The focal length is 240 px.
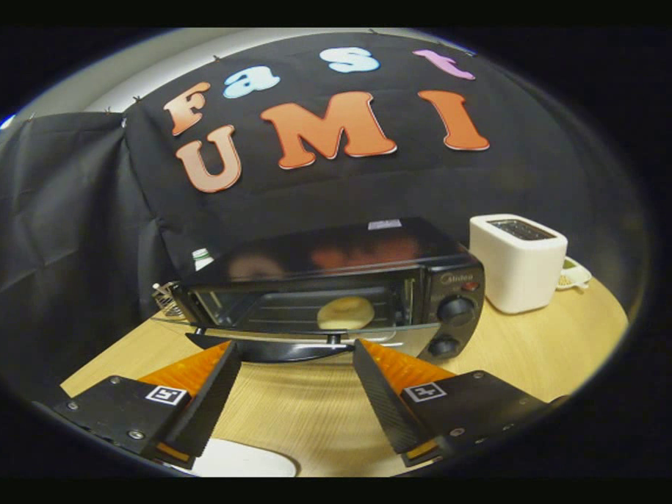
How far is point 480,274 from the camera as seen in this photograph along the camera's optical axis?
7.53 inches

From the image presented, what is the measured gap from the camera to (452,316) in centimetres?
20.0

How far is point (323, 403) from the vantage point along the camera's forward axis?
0.247 metres

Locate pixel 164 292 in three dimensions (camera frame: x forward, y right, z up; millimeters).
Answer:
(534, -483, -131)

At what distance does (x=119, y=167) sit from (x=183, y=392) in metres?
1.290

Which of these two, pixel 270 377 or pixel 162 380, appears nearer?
pixel 162 380

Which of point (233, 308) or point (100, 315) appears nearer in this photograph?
point (233, 308)

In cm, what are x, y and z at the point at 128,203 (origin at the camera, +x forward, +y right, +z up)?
(78.8, -98.6, 28.5)

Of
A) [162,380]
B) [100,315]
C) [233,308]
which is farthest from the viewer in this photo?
[100,315]

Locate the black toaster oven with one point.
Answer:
[335, 286]

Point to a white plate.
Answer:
(242, 460)

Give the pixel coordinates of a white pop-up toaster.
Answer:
(518, 261)

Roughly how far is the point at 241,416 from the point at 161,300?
1.665 ft

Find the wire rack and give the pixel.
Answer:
(283, 311)

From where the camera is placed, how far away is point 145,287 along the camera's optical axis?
87.7 cm

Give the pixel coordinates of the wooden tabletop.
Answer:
(305, 419)

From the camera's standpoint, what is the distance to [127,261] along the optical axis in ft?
2.622

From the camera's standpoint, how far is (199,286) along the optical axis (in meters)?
0.264

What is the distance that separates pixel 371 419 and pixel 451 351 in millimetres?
131

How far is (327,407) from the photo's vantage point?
0.786 ft

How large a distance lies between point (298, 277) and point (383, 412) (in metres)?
0.178

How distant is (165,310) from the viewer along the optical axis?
1.771 feet
